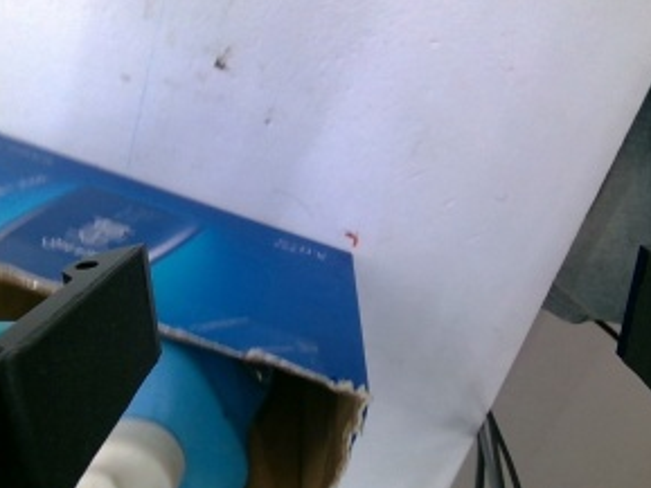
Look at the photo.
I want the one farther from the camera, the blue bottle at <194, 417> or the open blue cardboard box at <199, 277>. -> The open blue cardboard box is further.
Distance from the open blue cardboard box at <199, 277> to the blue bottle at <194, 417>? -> Looks like 0.064 m.
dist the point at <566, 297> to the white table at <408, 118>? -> Approximately 0.243 m.
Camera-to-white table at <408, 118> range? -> 0.306 m.
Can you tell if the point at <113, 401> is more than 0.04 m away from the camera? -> Yes.
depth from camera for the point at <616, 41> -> I'd estimate 0.294 m.
